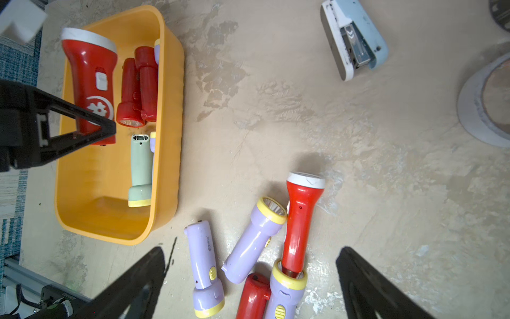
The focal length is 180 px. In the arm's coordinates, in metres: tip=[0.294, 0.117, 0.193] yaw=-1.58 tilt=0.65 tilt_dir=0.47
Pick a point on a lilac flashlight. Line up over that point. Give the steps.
Lilac flashlight: pixel (268, 216)
Spot straight below the gripper: (291, 212)
Offset right in the picture ≈ -0.028 m
Offset up in the picture ≈ -0.005 m
Picture right, in the arm's axes = (cos(yaw), sin(yaw)) = (cos(-1.58), sin(-1.58)) = (-0.009, -1.000)
Picture up, in the arm's axes = (-sin(yaw), cos(yaw)) = (1.000, -0.009)
Move = offset right × picture right + offset up × picture up = -0.028 × (-0.009, -1.000) + (-0.005) × (1.000, -0.009) = (-0.005, 0.028) m
Target = tip + move = (0.294, 0.117) + (-0.005, 0.028) = (0.289, 0.145) m
Distance to move = √((-0.005)² + 0.028²) = 0.028 m
Lined up before the move (within 0.02 m)? 0.028 ≥ 0.02, so no
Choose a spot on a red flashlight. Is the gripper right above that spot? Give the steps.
Red flashlight: pixel (305, 185)
Spot straight below the gripper: (291, 212)
Offset right in the picture ≈ 0.021 m
Offset up in the picture ≈ 0.033 m
Picture right, in the arm's axes = (cos(yaw), sin(yaw)) = (cos(-1.58), sin(-1.58)) = (-0.009, -1.000)
Picture up, in the arm's axes = (-sin(yaw), cos(yaw)) = (1.000, -0.009)
Move = offset right × picture right + offset up × picture up = 0.021 × (-0.009, -1.000) + 0.033 × (1.000, -0.009) = (0.033, -0.021) m
Target = tip + move = (0.294, 0.117) + (0.033, -0.021) = (0.327, 0.096) m
Distance to move = √(0.033² + (-0.021)²) = 0.039 m
Lined up (within 0.02 m)? 0.039 ≥ 0.02, so no
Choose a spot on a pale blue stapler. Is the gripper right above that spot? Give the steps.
Pale blue stapler: pixel (358, 45)
Spot straight below the gripper: (291, 212)
Offset right in the picture ≈ 0.088 m
Offset up in the picture ≈ 0.197 m
Picture right, in the arm's axes = (cos(yaw), sin(yaw)) = (cos(-1.58), sin(-1.58)) = (-0.009, -1.000)
Picture up, in the arm's axes = (-sin(yaw), cos(yaw)) = (1.000, -0.009)
Move = offset right × picture right + offset up × picture up = 0.088 × (-0.009, -1.000) + 0.197 × (1.000, -0.009) = (0.196, -0.090) m
Target = tip + move = (0.294, 0.117) + (0.196, -0.090) = (0.490, 0.027) m
Distance to move = √(0.196² + (-0.090)²) = 0.216 m
Lined up (within 0.02 m)? 0.216 ≥ 0.02, so no
